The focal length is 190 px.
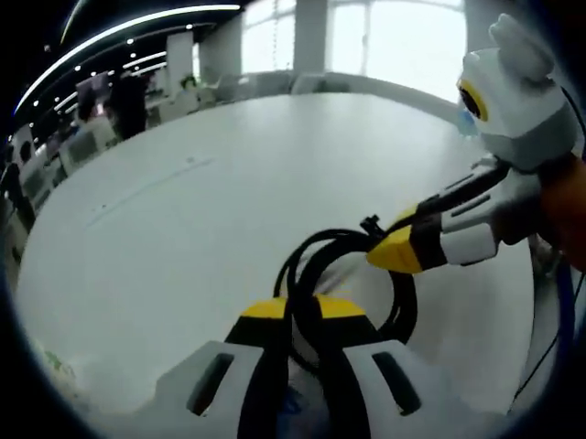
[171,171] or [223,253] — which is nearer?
[223,253]

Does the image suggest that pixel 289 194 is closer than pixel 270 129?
Yes

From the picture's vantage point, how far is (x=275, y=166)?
29.2 centimetres

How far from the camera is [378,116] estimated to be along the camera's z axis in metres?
0.652

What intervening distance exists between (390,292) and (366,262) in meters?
0.036

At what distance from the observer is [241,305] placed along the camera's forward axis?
0.133 meters

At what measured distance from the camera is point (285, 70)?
101.97 inches

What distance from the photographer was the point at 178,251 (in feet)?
0.546

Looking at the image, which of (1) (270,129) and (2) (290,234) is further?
(1) (270,129)

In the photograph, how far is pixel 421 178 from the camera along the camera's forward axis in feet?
0.958

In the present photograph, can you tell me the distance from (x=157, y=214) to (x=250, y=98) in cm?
241.0

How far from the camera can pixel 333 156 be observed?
328mm

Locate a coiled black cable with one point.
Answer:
(352, 274)

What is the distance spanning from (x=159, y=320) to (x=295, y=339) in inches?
4.43

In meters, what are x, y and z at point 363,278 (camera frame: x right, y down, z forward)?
(0.054, 0.055, 0.154)

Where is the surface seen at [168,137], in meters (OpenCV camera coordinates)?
(-0.391, -0.228, 0.448)

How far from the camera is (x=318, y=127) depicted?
458 millimetres

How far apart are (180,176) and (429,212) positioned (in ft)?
1.113
